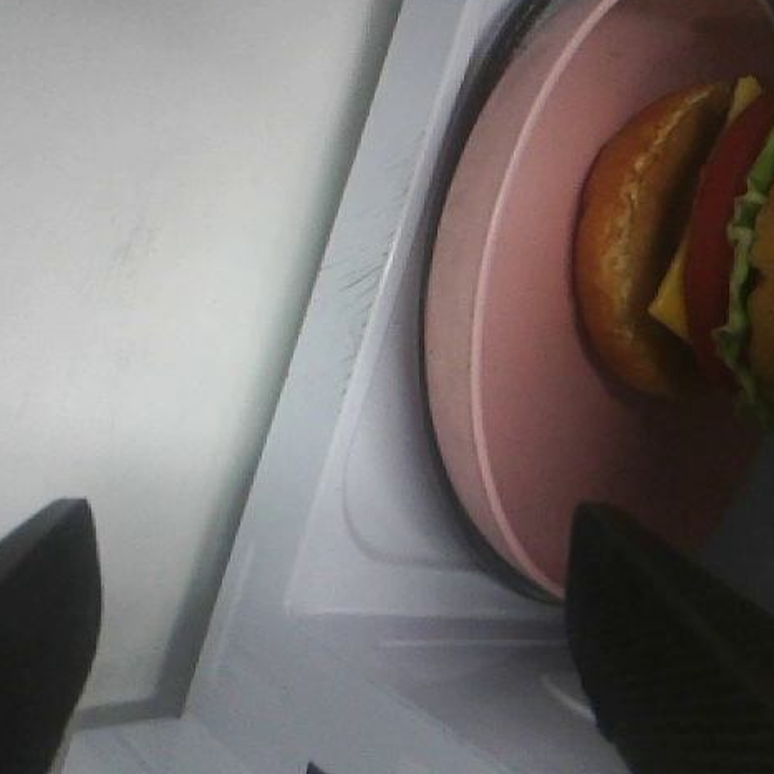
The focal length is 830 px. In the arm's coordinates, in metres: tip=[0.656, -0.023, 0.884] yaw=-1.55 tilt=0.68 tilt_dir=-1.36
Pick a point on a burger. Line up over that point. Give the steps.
Burger: pixel (720, 242)
Where the gripper would land: (14, 365)
Error right in the picture ≈ 0.172 m
Error up in the picture ≈ 0.031 m
Picture right, in the arm's axes = (cos(yaw), sin(yaw)) = (cos(-1.55), sin(-1.55)) = (0.021, -1.000)
Picture up, in the arm's axes = (-sin(yaw), cos(yaw)) = (1.000, 0.021)
Move = error right × picture right + error up × picture up = 0.172 × (0.021, -1.000) + 0.031 × (1.000, 0.021) = (0.035, -0.171) m
Goal = tip + move = (0.656, -0.023) + (0.035, -0.171) = (0.691, -0.194) m
Length of the move = √(0.035² + (-0.171)²) = 0.175 m
Lined up already (within 0.02 m)? 0.175 ≥ 0.02, so no
